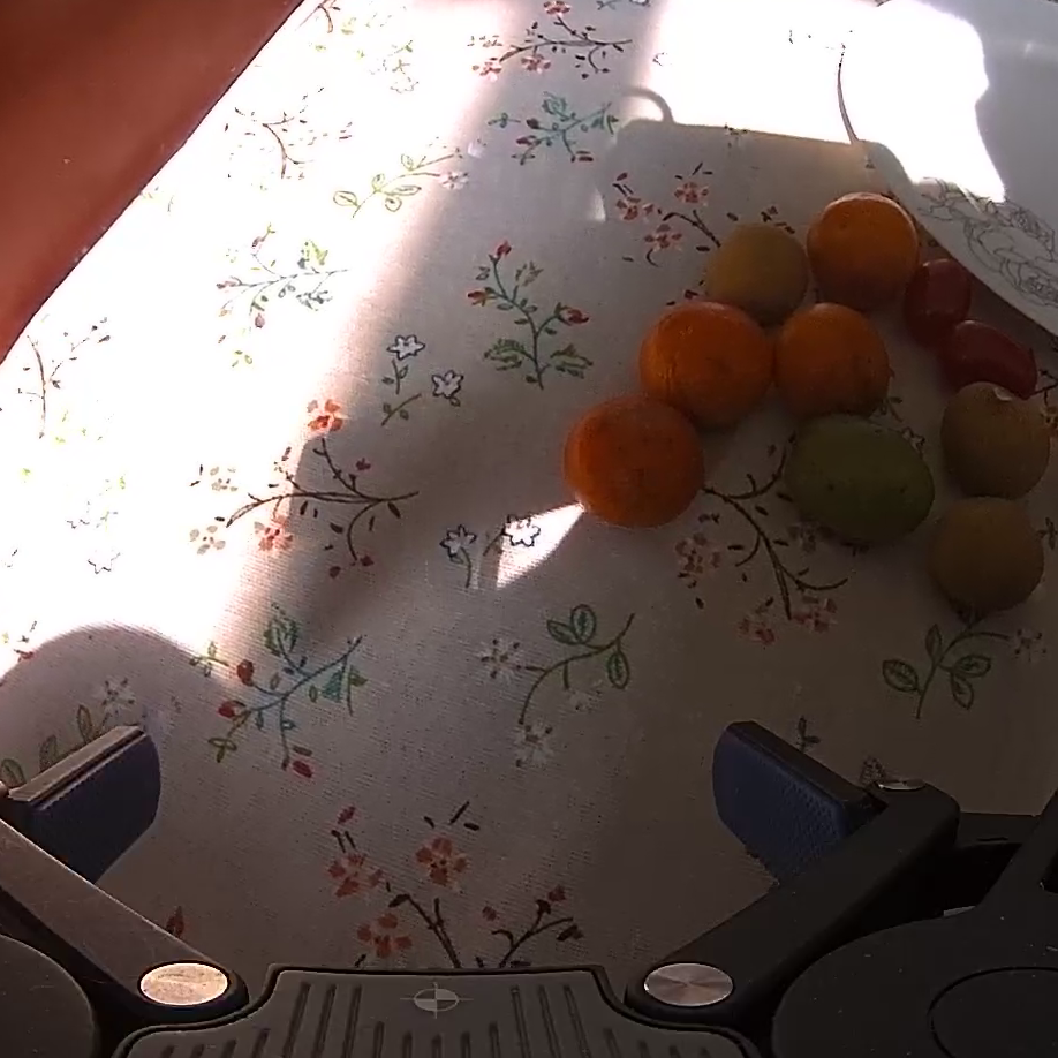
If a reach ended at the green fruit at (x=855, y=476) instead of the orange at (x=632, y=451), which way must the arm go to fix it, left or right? left
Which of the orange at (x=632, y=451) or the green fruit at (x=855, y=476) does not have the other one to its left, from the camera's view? the orange
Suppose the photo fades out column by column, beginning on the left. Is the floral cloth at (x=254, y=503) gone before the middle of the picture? yes
